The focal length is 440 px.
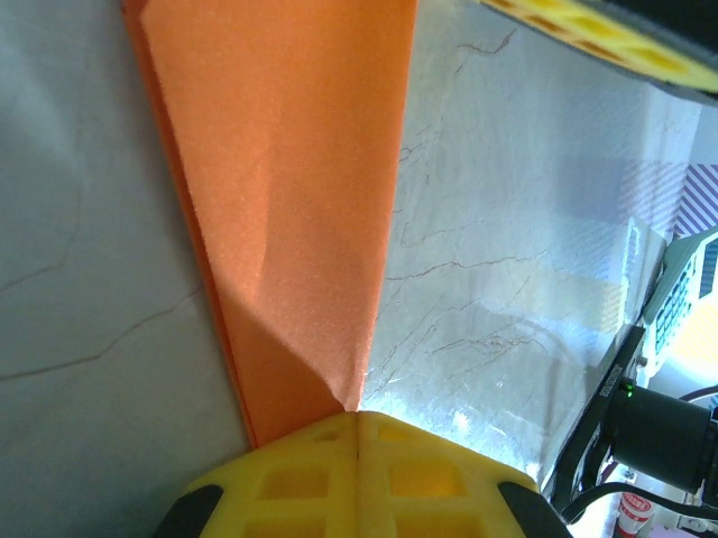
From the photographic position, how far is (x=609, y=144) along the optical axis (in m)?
0.203

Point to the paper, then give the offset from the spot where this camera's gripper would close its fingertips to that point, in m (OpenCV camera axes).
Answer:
[291, 168], offset (-0.010, -0.050, -0.030)

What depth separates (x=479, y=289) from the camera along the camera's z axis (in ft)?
0.429

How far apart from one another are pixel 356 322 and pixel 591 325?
0.760 feet

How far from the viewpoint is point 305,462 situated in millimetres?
71

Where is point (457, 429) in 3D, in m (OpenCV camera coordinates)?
(0.034, 0.052, 0.142)

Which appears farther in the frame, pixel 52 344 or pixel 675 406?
pixel 675 406

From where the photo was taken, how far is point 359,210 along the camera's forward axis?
0.075 metres

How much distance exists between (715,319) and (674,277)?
191 mm

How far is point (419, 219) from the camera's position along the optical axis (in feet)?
0.322

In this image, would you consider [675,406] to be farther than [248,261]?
Yes

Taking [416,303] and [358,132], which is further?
[416,303]

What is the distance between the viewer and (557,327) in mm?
205

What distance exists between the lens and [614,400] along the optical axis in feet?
1.085

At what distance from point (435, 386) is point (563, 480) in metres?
0.214

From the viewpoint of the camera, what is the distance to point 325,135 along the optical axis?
65 mm

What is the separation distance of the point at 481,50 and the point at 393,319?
0.066m

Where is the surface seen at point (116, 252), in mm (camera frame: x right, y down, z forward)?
(-28, -2, 52)
